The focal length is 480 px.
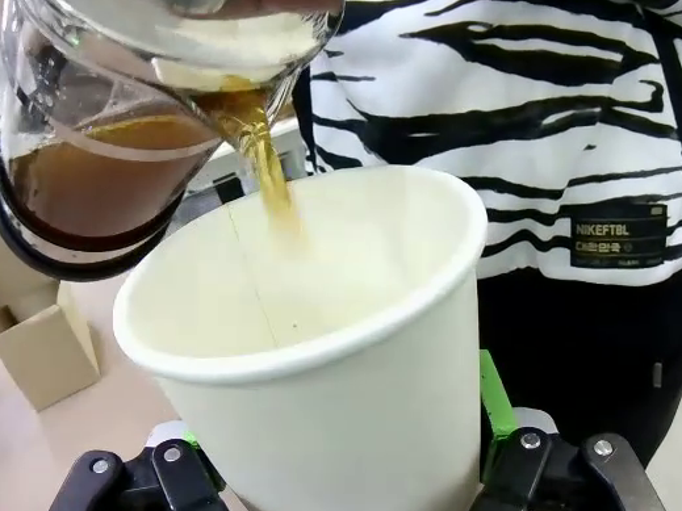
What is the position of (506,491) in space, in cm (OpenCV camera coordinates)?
(3.5, 5.0, 8.9)

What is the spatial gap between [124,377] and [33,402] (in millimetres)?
101

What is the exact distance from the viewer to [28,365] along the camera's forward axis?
37.8 cm

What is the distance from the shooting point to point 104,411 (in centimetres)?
37.7

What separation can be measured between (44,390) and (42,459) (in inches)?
3.38

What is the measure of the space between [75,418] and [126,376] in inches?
2.68

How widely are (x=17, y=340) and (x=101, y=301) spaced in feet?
0.807

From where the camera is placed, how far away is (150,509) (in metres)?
0.098

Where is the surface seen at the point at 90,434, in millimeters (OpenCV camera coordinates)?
(-212, 153, 350)

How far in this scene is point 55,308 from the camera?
38.7 cm

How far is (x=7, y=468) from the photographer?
31.7cm

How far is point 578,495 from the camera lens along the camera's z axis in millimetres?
93

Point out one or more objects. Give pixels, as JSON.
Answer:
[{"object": "drink", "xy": [88, 183]}]

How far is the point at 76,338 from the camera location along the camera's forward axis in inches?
15.93

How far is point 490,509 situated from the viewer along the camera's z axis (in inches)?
3.35
